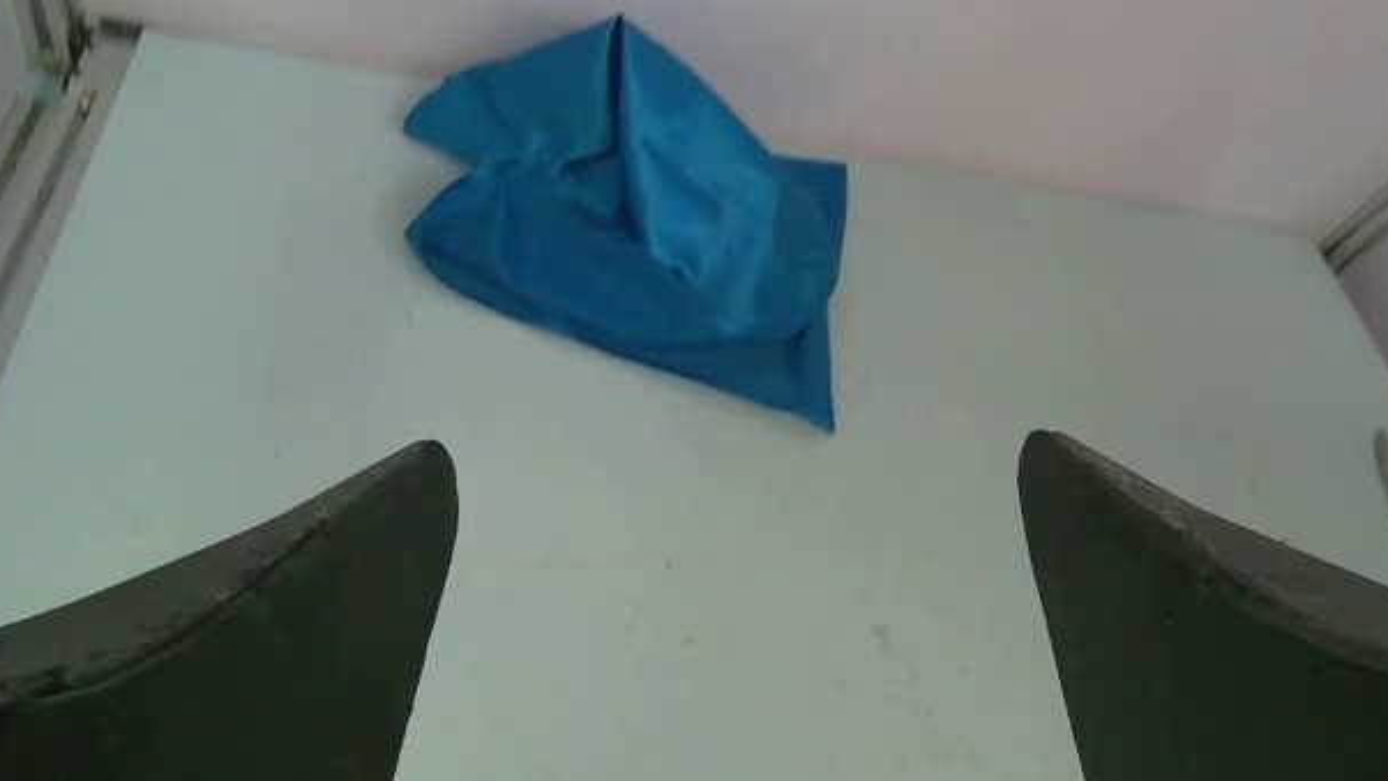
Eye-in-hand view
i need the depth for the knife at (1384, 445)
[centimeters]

~86.9cm

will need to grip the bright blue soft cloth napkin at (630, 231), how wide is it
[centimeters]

~19.5cm

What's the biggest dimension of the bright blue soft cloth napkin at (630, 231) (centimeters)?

~33.2cm

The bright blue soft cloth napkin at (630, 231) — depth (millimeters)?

~701mm

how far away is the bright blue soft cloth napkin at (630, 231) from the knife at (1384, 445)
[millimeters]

~690mm

